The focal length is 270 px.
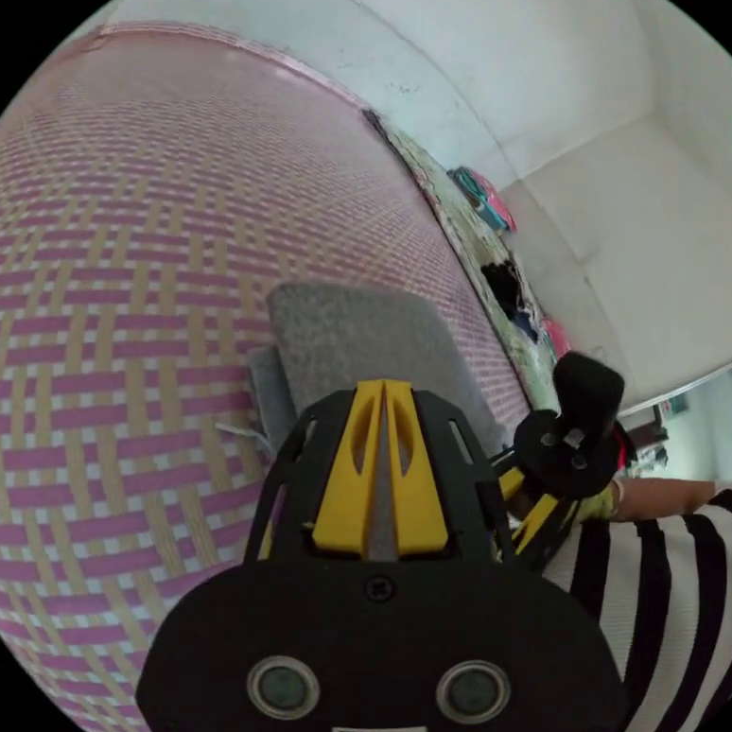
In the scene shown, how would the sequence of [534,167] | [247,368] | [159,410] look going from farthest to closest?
[534,167] > [247,368] > [159,410]

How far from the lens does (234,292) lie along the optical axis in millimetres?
285

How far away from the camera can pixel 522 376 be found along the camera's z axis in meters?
0.84

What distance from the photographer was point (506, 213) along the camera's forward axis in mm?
2003

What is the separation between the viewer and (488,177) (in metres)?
1.97

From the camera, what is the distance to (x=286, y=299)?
0.23m

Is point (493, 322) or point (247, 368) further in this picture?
point (493, 322)

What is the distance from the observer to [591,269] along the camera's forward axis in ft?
5.53

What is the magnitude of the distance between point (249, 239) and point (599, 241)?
104.54 inches

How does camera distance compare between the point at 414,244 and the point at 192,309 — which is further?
the point at 414,244

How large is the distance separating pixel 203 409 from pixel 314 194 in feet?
1.59

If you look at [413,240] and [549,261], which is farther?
[549,261]

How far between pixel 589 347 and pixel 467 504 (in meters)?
2.57

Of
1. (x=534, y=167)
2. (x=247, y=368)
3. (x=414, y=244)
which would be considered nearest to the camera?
(x=247, y=368)

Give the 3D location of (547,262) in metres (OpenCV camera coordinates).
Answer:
(1.620, -0.976, 1.964)

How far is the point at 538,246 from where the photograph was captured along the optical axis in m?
2.00

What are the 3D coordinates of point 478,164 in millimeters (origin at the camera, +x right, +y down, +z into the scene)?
(938, -1817, 1835)

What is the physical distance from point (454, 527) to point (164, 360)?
25.9 cm

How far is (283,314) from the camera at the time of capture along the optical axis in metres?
0.22

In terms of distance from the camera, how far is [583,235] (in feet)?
5.53

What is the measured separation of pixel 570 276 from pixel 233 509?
105.43 inches

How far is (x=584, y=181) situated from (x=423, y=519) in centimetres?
299.7

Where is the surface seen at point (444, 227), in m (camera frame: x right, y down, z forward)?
(0.329, -0.607, 1.036)
